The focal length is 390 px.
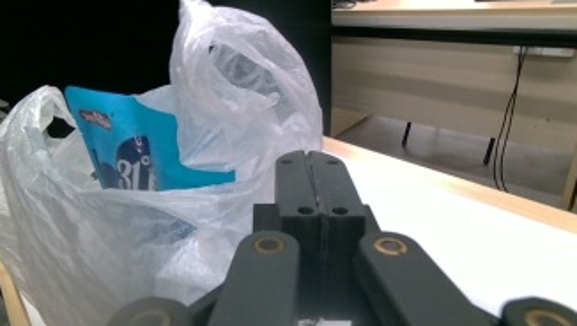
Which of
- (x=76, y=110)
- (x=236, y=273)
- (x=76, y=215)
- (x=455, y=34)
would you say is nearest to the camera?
(x=236, y=273)

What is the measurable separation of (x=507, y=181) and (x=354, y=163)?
4.447 ft

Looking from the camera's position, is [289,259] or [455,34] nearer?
[289,259]

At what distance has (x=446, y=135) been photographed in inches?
86.25

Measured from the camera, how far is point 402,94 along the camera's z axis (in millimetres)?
1759

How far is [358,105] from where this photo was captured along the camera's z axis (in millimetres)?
1947

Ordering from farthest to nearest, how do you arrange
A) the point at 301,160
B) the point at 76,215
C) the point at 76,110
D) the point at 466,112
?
the point at 466,112, the point at 76,110, the point at 76,215, the point at 301,160

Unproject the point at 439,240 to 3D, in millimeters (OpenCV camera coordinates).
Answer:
(180, 92, 467)

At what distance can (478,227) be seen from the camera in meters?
0.48

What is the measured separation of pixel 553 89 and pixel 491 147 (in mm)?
610

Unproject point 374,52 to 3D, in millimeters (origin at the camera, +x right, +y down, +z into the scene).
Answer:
(391, -507, 1770)

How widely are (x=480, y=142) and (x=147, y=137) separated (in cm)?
211.6

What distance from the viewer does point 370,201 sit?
551mm

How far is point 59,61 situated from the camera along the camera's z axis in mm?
1281

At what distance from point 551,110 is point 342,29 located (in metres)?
0.79

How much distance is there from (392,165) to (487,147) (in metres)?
1.52

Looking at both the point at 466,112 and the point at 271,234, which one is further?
the point at 466,112

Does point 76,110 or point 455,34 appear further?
point 455,34

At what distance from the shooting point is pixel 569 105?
1.35 meters

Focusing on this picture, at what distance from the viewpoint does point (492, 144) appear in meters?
1.96

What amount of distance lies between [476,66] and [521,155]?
0.66 meters

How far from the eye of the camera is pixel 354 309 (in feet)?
0.27

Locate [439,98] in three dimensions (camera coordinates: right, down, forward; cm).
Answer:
(63.6, -27.3, 164.4)
